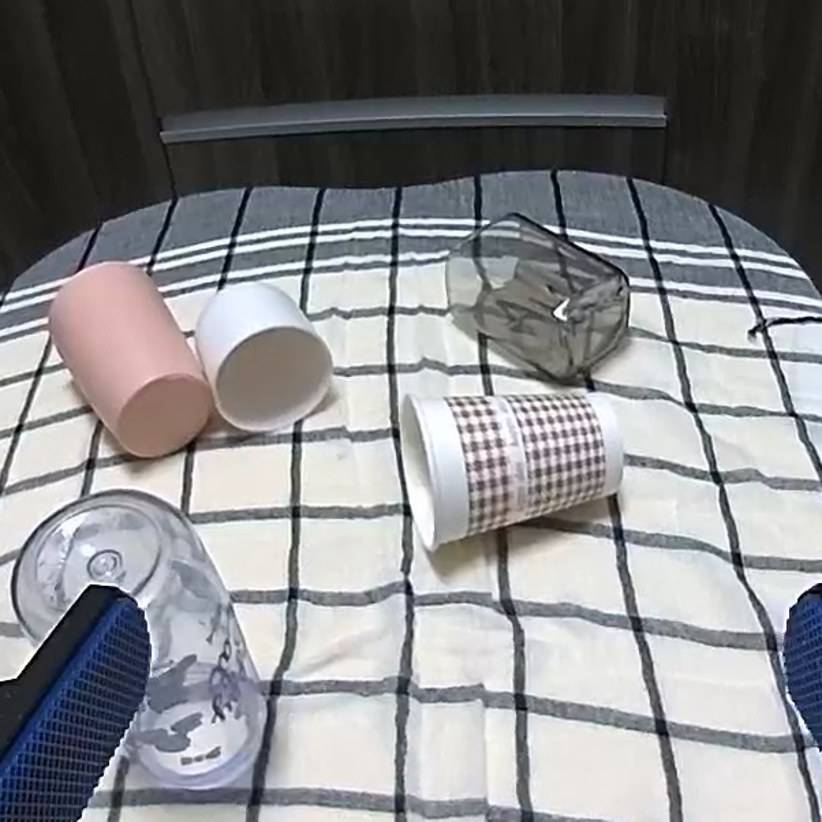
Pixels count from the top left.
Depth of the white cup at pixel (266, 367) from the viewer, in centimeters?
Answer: About 43.9 cm.
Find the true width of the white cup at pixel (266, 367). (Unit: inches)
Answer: About 2.5 in.
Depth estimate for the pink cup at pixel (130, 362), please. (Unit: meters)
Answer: About 0.422 m.
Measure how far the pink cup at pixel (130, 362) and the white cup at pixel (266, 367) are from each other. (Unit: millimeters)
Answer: About 74 mm.
